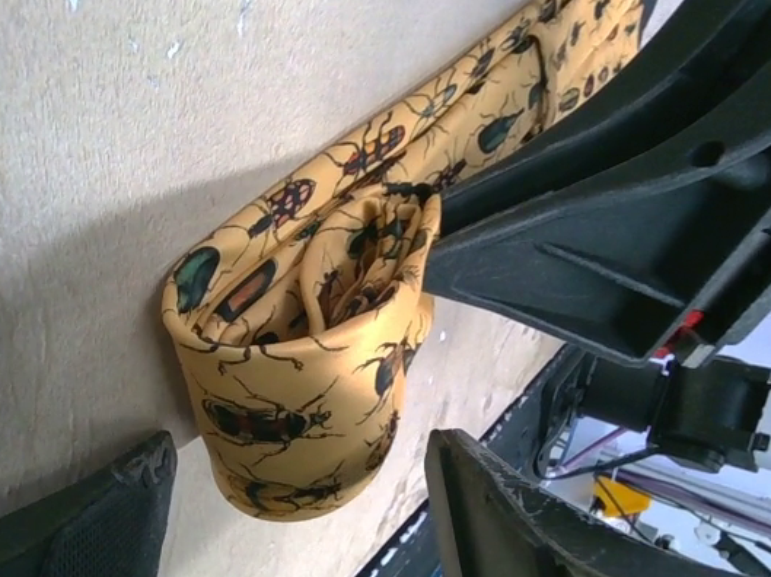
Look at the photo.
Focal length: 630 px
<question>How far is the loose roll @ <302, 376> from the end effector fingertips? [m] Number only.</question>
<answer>0.028</answer>
